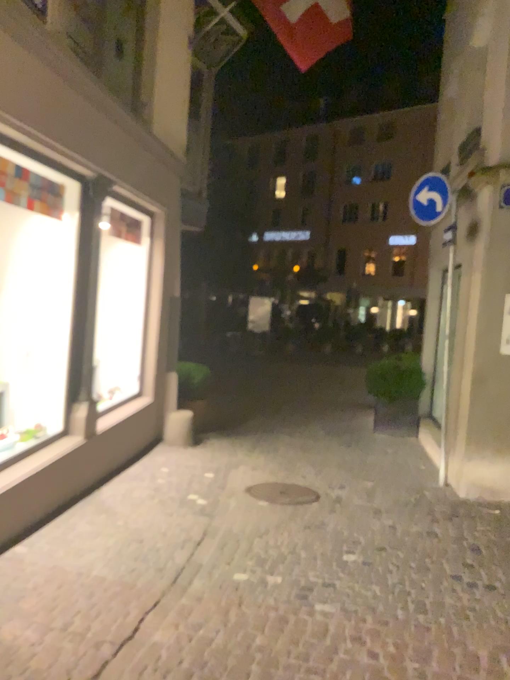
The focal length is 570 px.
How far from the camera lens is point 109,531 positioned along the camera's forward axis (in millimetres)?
4250

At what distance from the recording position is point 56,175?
4312mm

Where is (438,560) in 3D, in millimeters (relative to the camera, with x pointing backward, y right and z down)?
(-4023, 1289, 1595)

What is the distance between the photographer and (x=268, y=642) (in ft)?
9.53

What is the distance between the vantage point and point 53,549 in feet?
12.5

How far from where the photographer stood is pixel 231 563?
3.83 metres

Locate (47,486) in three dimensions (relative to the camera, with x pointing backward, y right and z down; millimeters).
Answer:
(-4395, -1576, 1174)

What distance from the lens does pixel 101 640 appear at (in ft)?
9.30

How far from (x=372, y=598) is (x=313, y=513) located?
1.44 meters

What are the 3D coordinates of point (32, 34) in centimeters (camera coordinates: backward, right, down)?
(-346, -134, -179)

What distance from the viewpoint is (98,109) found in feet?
15.5

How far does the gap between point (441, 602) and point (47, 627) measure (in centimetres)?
222

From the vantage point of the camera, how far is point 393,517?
15.8 feet

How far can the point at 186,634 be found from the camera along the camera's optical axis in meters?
2.94
